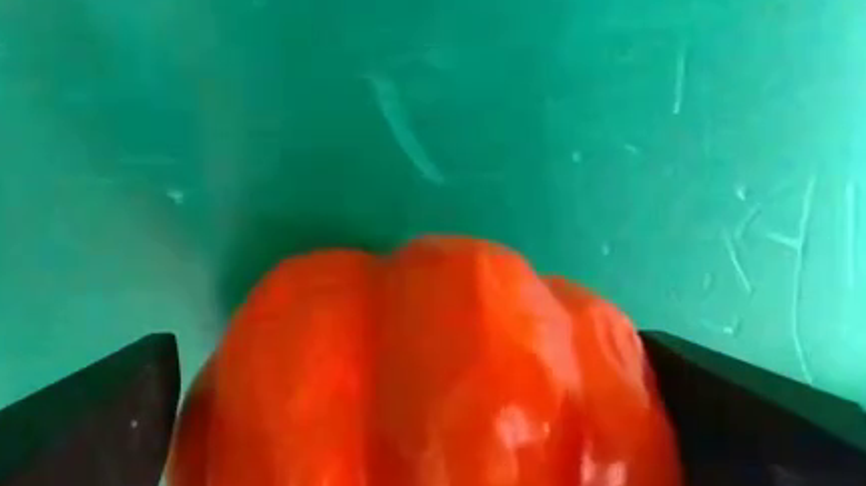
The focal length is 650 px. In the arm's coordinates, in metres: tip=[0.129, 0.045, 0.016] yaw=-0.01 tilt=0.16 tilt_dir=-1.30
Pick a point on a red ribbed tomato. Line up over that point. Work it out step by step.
Red ribbed tomato: at (426, 428)
Where the gripper would land: (418, 358)
Offset right in the picture ≈ -0.003 m
Offset up in the picture ≈ 0.012 m, ignoring height (the point only appears below the landing spot because of the viewpoint)
Picture right, in the arm's axes = (cos(yaw), sin(yaw)) = (cos(-0.01), sin(-0.01)) = (1.000, -0.010)
Picture up, in the arm's axes = (-sin(yaw), cos(yaw)) = (0.010, 1.000)
Move = offset right * picture right + offset up * picture up = -0.003 * (1.000, -0.010) + 0.012 * (0.010, 1.000) = (-0.003, 0.012) m
Goal = tip + move = (0.129, 0.045) + (-0.003, 0.012) = (0.126, 0.057) m
Length of the move = sqrt((-0.003)^2 + 0.012^2) = 0.012 m
Lined up before moving (within 0.02 m)? 0.012 < 0.02, so yes
